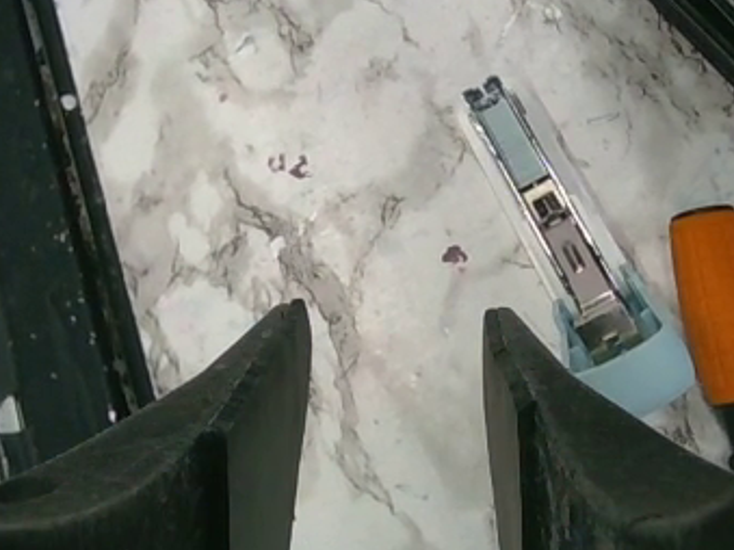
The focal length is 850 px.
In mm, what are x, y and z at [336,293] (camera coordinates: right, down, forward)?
(-12, 7, 343)

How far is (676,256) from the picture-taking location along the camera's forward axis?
27.7 centimetres

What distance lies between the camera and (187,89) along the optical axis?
0.390 meters

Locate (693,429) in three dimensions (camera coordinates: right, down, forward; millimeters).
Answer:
(111, 53, 285)

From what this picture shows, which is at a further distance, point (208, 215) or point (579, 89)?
point (208, 215)

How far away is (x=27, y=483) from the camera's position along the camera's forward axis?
8.1 centimetres

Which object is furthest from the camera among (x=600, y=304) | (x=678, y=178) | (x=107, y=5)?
(x=107, y=5)

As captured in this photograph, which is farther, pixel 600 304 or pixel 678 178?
pixel 678 178

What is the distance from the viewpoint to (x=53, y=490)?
77 millimetres

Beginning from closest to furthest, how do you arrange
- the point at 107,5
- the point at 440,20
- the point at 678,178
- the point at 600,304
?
the point at 600,304
the point at 678,178
the point at 440,20
the point at 107,5

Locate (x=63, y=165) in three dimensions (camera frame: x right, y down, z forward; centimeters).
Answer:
(-14.4, -5.3, 41.2)

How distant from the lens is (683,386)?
0.193 meters

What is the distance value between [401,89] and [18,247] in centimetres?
19.6

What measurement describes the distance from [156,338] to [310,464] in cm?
8.9

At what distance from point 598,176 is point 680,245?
5.0 cm

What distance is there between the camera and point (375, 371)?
0.331 meters

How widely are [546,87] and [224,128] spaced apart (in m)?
0.144

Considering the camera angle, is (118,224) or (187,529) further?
(118,224)

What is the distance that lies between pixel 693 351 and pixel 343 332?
13.3 centimetres

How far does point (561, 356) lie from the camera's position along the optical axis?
1.021 ft

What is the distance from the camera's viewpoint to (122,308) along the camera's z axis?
15.06 inches

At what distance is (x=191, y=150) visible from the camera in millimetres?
382

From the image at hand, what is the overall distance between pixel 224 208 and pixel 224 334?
54 millimetres
